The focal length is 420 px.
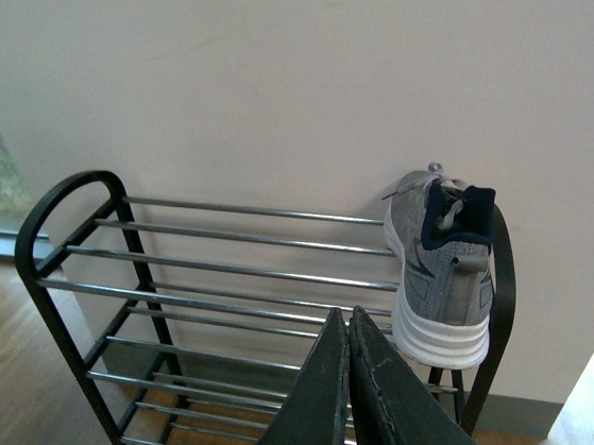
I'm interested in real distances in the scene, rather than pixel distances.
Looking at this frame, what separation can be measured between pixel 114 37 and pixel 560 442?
102.2 cm

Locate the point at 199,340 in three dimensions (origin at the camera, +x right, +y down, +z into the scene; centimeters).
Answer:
(-18.0, 21.8, 78.8)

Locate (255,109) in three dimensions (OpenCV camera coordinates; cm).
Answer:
(-4.9, -13.4, 50.7)

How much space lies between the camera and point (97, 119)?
56.0 cm

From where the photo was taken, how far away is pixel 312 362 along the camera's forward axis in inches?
3.06

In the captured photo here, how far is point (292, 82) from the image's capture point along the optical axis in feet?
1.574

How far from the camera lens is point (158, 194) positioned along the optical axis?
0.607 meters

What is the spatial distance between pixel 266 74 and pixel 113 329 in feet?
1.361

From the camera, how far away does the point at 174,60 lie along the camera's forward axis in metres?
0.493

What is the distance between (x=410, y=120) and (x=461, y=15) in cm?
11.7

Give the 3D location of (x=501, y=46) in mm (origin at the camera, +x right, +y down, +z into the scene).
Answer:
(208, -180, 422)

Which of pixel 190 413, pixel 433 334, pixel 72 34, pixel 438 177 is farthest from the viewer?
pixel 190 413

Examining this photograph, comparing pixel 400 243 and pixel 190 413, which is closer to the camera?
pixel 400 243

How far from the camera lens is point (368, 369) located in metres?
0.076

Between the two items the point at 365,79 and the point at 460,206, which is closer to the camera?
the point at 460,206

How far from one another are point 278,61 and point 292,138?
9.2 cm

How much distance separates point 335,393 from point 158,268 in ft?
2.233

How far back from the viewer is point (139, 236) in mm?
663

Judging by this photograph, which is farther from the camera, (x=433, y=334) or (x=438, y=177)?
(x=438, y=177)

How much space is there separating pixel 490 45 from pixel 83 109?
1.621 ft

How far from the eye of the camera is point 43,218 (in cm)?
46.5

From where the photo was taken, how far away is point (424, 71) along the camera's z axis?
1.469 ft

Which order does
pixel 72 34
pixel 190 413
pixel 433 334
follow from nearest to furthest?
1. pixel 433 334
2. pixel 72 34
3. pixel 190 413
